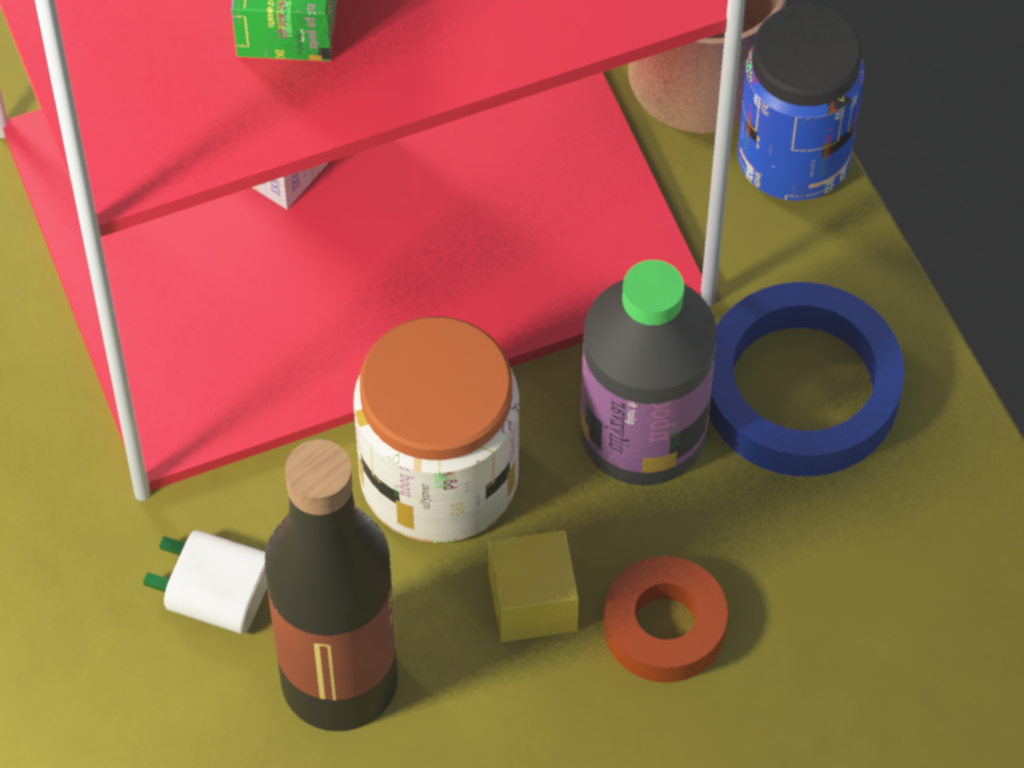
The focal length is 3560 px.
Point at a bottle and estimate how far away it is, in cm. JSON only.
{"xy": [647, 376], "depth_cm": 177.9}
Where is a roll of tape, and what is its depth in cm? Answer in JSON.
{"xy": [675, 587], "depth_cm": 182.8}
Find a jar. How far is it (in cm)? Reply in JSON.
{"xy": [800, 102], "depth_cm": 187.2}
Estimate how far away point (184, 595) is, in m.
1.818
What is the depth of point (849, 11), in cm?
314.2
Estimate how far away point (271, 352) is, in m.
1.900
